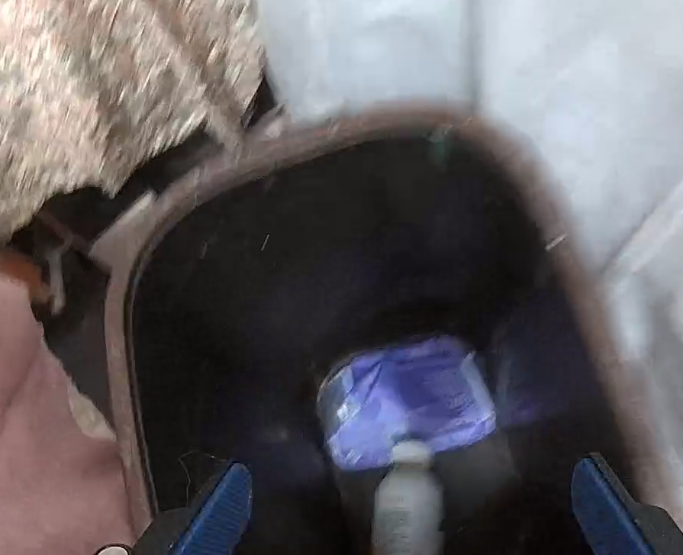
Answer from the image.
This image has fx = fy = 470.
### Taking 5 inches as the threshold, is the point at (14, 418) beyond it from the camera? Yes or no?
Yes.

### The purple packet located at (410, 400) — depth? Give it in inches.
Around 16.2 inches.

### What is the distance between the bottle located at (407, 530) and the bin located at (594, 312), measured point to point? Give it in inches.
They're about 10.3 inches apart.

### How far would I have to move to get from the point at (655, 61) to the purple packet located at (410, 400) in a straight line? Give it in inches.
My estimate is 13.9 inches.

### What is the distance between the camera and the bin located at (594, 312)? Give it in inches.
6.1 inches, roughly.

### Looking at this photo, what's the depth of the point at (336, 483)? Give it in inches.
It's roughly 15.5 inches from the lens.

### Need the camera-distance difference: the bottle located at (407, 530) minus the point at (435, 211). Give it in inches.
Close to 2.6 inches.

